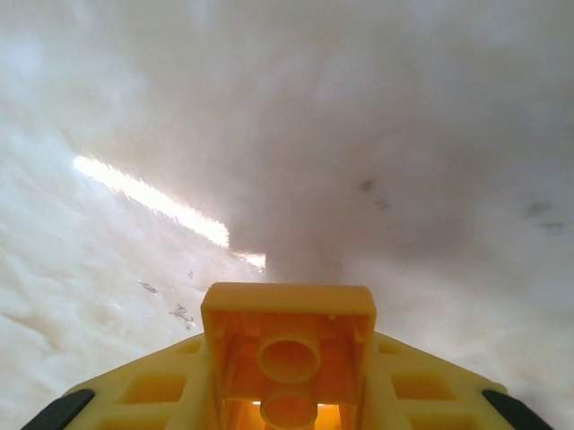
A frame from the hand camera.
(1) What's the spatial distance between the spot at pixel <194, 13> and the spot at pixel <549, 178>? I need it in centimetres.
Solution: 11.2 cm.
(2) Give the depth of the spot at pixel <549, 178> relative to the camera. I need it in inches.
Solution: 4.1 in.
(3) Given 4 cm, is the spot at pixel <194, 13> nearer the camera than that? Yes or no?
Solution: No.
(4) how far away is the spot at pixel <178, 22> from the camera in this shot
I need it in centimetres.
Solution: 9.5 cm.
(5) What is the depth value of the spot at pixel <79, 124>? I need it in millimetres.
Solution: 107 mm.
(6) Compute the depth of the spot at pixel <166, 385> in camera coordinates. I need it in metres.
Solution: 0.067 m.
